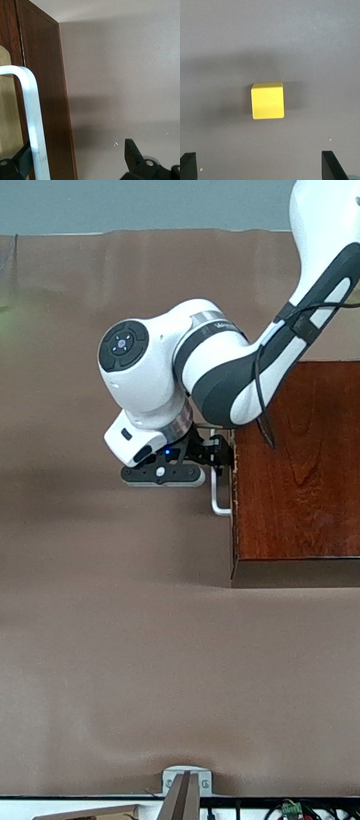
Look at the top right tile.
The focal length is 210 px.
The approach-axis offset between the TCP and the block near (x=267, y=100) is 16.7 cm.
